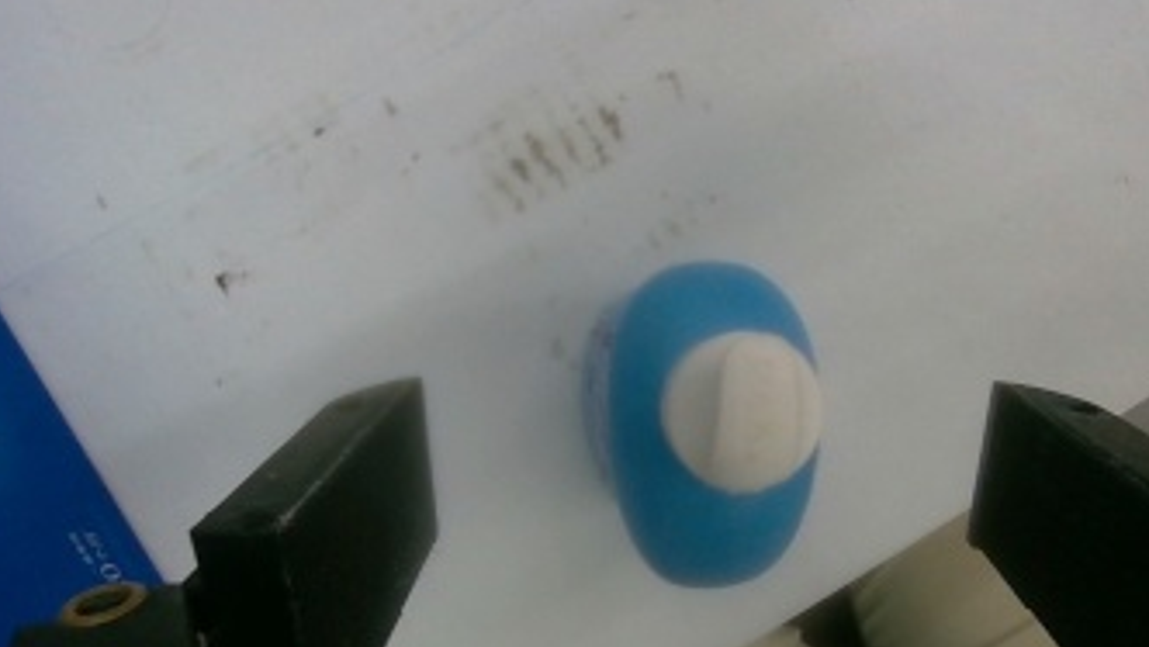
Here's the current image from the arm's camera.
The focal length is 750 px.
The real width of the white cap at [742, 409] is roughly 32 mm.
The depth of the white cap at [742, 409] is 144 mm.
